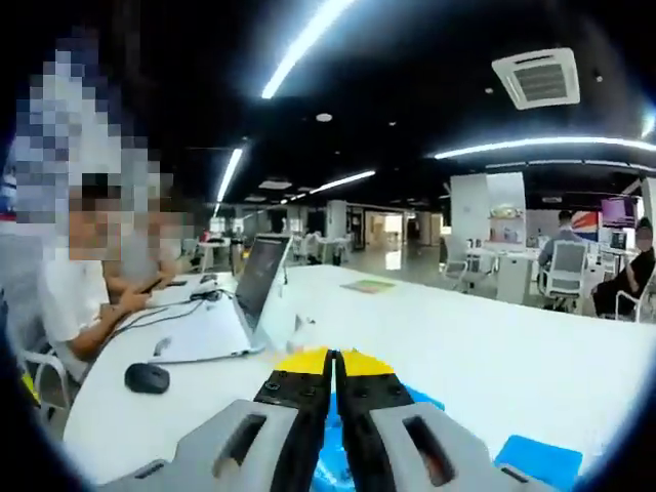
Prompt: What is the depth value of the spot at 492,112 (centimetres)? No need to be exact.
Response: 178 centimetres.

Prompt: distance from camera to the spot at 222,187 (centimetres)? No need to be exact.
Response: The spot at 222,187 sits about 444 centimetres away.

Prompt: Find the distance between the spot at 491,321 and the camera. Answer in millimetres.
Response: Its depth is about 481 millimetres.

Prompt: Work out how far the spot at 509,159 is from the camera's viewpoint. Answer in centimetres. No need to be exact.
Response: It's 306 centimetres away.

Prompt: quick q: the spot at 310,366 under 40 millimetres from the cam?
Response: no

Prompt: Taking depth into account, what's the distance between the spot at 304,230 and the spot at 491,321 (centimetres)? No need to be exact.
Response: It's about 451 centimetres.

